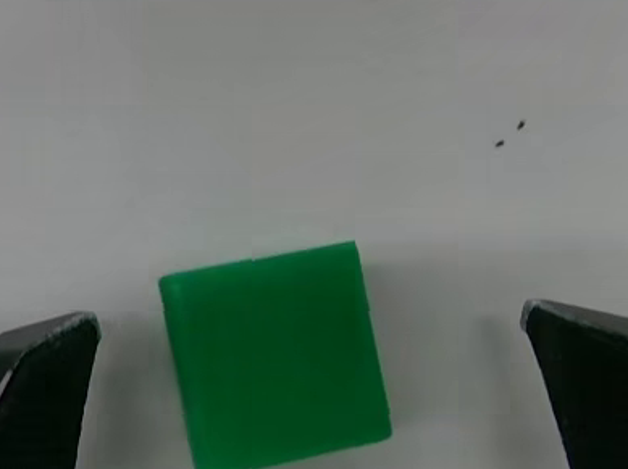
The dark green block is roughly 1.1 inches across.
